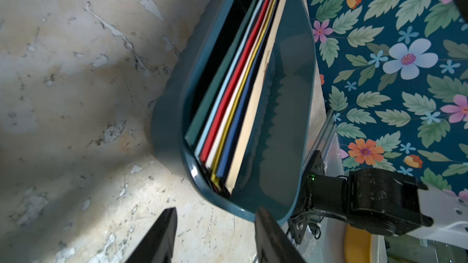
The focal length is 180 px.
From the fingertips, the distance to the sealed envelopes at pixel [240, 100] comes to 6 centimeters.
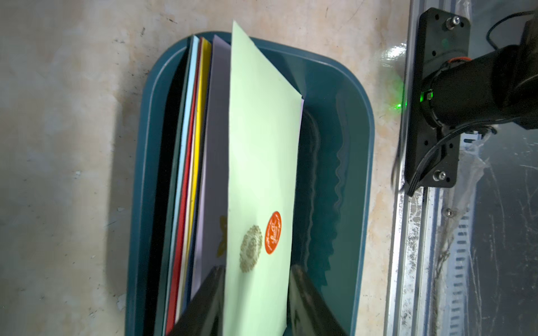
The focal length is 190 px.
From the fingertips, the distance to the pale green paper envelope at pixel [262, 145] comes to 6 centimeters.
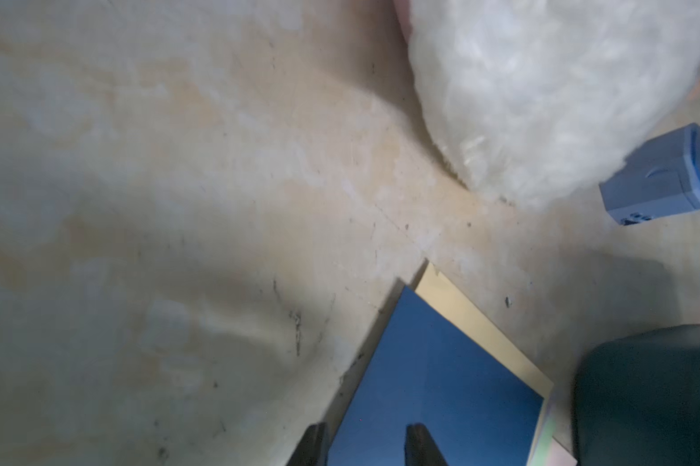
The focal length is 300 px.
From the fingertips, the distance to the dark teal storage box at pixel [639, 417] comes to 17 centimeters.
